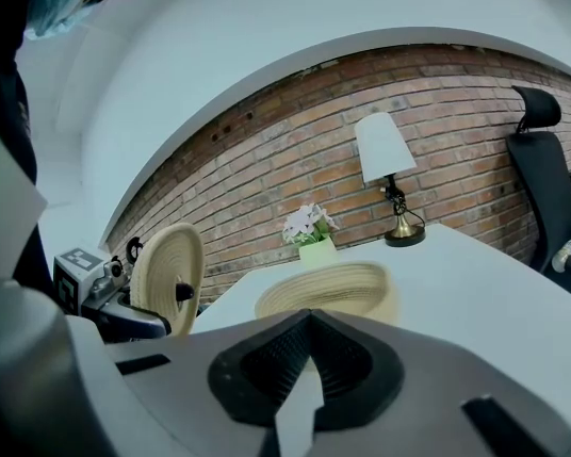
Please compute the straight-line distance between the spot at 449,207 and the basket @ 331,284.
56.3 cm
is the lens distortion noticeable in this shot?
yes, strong wide-angle fisheye look
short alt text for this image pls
Gripper view of a white table by a brick wall
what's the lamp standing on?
The lamp is standing on the white table.
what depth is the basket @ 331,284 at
26.6 cm
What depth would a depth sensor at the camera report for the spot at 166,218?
91.0 cm
